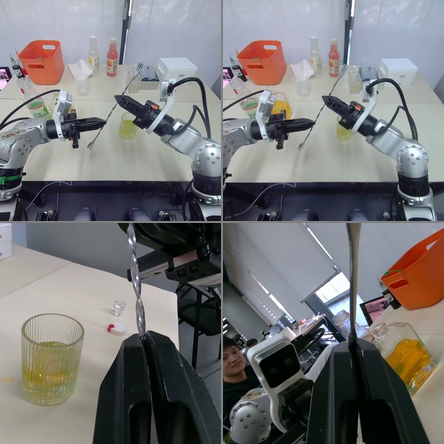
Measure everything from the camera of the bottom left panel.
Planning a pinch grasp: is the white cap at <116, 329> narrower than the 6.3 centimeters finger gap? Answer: Yep
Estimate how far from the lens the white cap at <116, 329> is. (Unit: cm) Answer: 42.1 centimeters
